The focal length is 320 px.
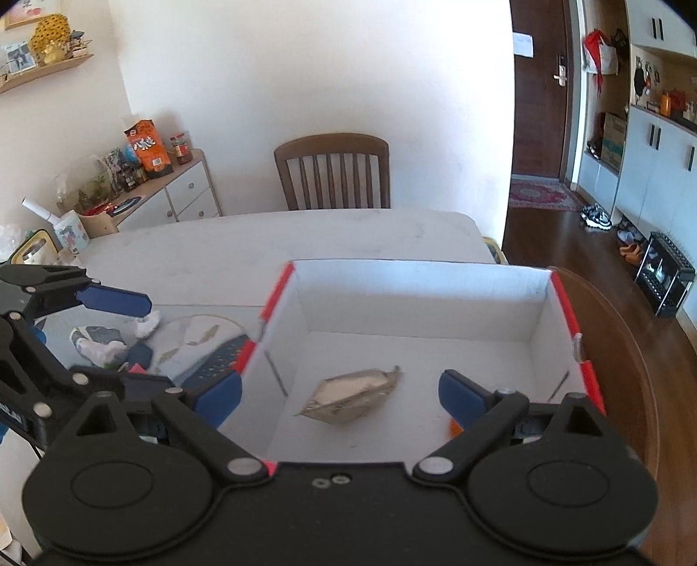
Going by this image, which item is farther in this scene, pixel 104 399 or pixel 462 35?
pixel 462 35

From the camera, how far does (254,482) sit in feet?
0.166

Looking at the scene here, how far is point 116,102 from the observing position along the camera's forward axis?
99.6 centimetres

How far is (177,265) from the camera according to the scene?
589mm

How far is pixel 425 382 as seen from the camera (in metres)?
0.327

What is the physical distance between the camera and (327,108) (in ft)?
3.528

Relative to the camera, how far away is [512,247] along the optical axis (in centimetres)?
177.9

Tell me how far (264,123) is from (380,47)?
54.3cm

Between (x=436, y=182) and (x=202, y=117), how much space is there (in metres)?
1.024

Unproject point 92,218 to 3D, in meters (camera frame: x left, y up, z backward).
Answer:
(0.804, 0.252, -0.790)

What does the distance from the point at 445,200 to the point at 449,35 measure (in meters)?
0.682

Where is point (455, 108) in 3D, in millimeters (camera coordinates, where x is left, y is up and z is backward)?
(-415, 693, -994)

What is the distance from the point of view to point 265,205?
1.397m

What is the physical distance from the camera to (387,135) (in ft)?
3.660

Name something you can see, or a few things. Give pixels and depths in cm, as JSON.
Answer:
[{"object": "mat", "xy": [196, 344], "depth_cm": 41.5}]

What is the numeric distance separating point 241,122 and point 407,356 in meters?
1.213

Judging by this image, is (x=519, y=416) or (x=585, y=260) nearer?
(x=519, y=416)

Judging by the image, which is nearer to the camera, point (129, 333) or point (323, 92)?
point (129, 333)
